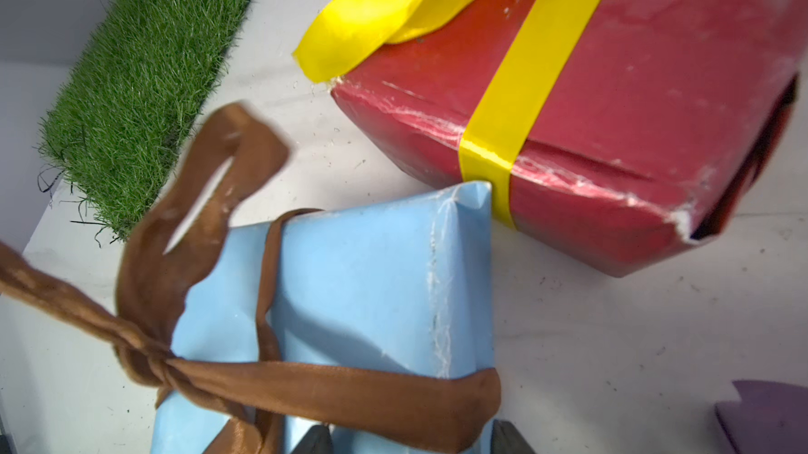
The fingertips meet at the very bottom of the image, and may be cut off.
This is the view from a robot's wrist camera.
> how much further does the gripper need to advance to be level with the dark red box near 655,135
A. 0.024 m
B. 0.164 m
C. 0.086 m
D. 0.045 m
A
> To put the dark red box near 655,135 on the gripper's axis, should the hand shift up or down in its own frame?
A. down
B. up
B
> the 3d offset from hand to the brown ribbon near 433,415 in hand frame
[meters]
Right 0.006 m; up 0.016 m; back 0.005 m.
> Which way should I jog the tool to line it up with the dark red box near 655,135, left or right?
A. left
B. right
B
